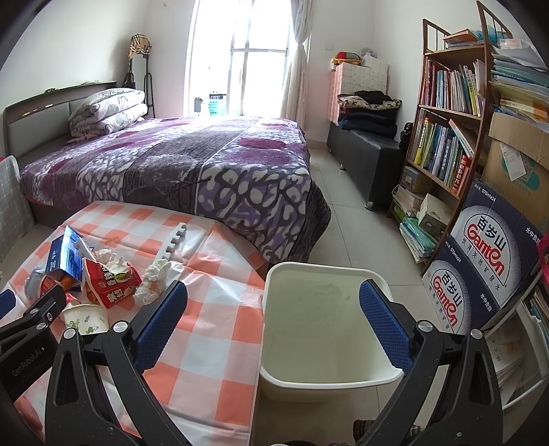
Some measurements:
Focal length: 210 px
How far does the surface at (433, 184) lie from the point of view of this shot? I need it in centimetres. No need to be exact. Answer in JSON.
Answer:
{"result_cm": 84}
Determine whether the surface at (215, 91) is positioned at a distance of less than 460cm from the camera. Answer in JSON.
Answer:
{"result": true}
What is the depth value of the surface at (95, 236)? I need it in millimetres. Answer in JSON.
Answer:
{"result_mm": 349}
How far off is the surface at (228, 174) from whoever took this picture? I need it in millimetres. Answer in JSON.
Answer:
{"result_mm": 503}
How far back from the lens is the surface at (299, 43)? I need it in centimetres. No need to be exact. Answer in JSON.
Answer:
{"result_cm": 169}
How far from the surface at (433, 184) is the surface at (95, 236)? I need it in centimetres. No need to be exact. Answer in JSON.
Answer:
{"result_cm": 133}
